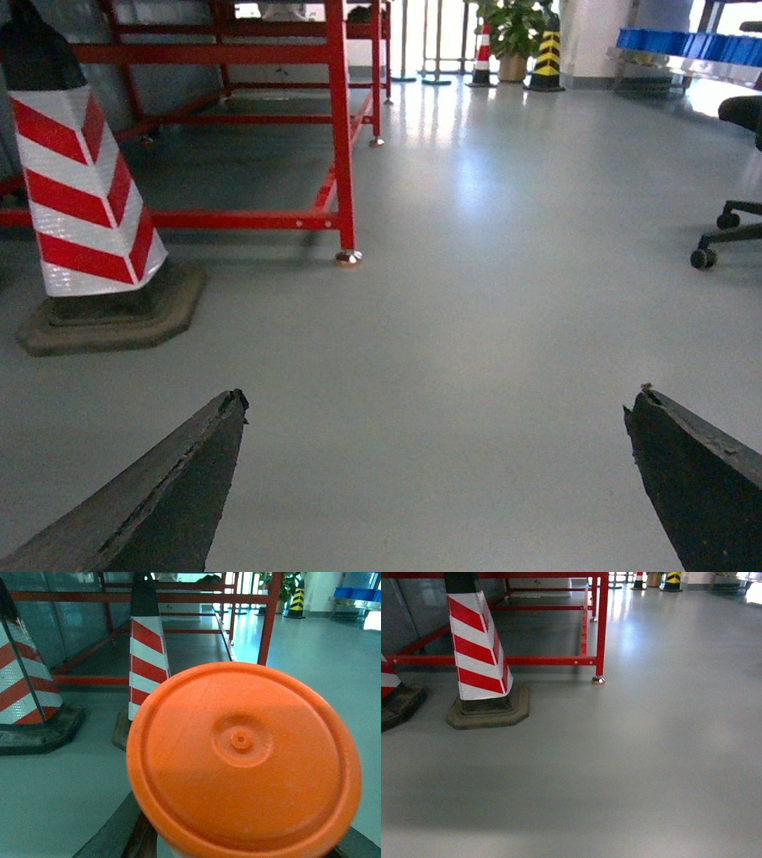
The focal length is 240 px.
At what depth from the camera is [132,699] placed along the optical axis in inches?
39.26

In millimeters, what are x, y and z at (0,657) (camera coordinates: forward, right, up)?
(876, -716, 234)

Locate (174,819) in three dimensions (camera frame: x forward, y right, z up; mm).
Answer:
(63, -6, -26)

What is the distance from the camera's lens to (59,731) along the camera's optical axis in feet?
3.370

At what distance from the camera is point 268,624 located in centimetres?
114.9

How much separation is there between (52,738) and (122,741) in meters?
0.289

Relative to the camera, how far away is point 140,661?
93.9 cm

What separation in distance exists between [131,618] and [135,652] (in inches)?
4.80

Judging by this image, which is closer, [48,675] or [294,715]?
[294,715]

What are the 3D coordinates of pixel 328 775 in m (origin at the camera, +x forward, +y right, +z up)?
(0.063, 0.035, -0.015)

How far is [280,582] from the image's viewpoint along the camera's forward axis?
3.414ft

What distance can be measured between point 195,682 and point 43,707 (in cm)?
113.4

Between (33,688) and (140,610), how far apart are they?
53.0 centimetres

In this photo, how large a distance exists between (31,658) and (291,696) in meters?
1.149

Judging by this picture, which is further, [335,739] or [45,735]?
[45,735]

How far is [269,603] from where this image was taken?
1.089 m

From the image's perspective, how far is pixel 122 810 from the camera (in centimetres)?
7.2

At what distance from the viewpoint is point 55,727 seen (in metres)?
1.041

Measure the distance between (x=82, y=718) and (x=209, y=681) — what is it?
126.9 cm

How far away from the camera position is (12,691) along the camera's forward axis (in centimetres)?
93.1

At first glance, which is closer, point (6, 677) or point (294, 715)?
point (294, 715)
